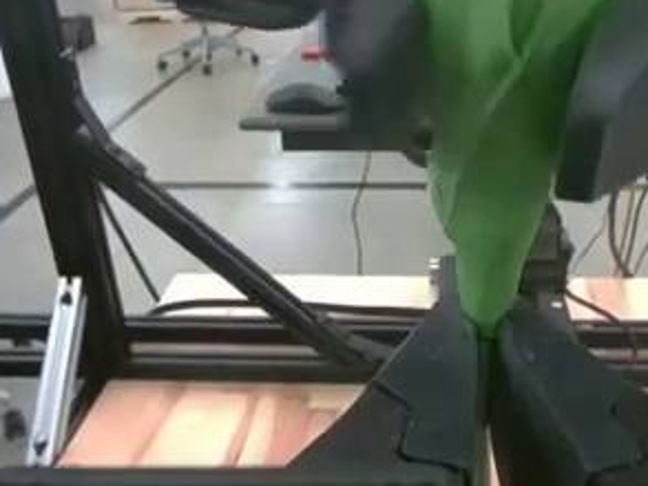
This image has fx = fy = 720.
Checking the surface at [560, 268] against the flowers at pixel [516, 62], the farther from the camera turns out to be the surface at [560, 268].
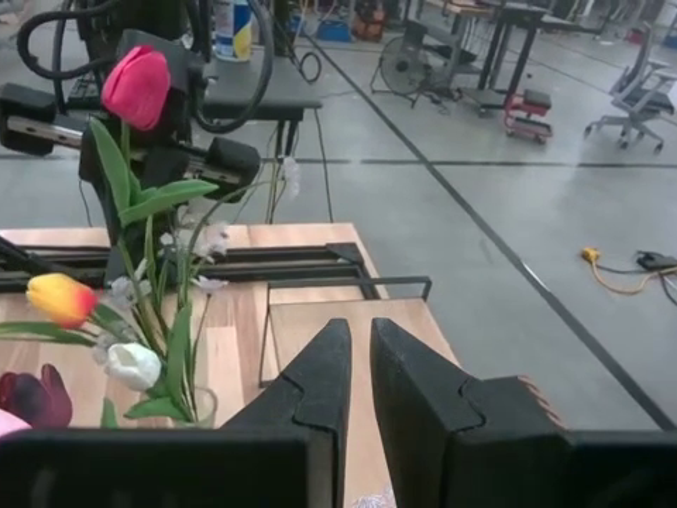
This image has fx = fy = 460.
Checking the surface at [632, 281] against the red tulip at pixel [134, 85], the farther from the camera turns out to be the surface at [632, 281].
